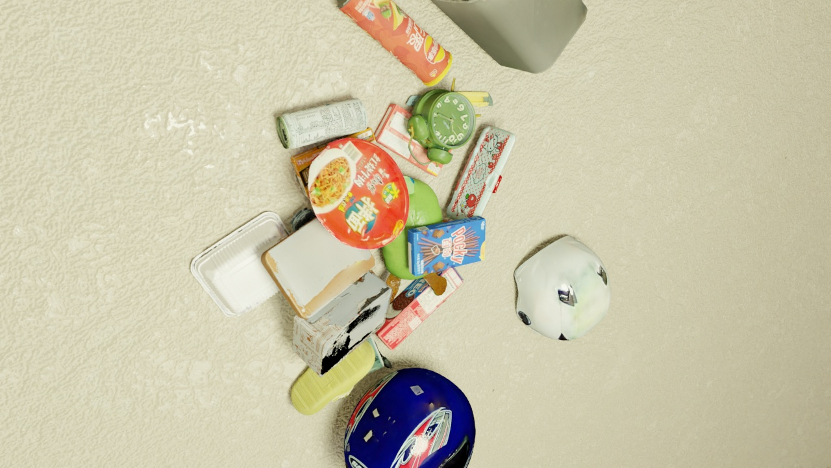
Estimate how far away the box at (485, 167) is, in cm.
117.9
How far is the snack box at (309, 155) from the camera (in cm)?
105.7
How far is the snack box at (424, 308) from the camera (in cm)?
121.5
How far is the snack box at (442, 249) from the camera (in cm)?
110.7
